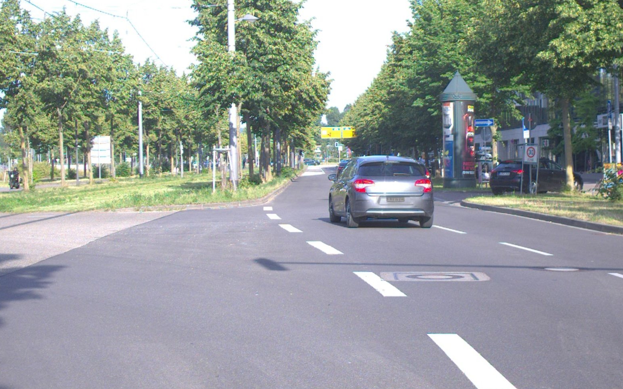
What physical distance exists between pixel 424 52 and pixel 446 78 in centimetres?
942

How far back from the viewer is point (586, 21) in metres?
36.6

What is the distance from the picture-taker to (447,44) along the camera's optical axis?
216ft

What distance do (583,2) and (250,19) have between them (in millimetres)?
22793

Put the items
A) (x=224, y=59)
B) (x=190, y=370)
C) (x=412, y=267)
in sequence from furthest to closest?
1. (x=224, y=59)
2. (x=412, y=267)
3. (x=190, y=370)

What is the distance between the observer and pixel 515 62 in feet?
156

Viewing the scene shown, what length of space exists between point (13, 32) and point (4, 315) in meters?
45.9

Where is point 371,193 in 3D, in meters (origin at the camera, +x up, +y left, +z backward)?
(0.02, -1.17, -26.79)

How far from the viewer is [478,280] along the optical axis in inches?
657

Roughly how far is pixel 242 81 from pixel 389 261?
29.5m

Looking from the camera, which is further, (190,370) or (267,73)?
(267,73)

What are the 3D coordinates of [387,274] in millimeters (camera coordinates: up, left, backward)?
(-1016, -967, -17550)

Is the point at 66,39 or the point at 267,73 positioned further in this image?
the point at 66,39

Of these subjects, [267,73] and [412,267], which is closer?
[412,267]

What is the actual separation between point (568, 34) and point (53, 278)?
23.1 metres

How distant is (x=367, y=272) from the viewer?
58.7 ft

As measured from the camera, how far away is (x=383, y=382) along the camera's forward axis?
926 cm

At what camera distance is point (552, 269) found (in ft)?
60.1

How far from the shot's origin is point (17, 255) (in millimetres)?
20278

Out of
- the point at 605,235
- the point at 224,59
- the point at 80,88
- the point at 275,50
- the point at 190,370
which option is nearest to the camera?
the point at 190,370

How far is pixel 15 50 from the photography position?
57255 millimetres

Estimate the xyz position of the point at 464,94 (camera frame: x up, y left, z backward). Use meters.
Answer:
(4.50, -6.96, -62.48)

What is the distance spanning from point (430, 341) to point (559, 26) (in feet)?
93.3
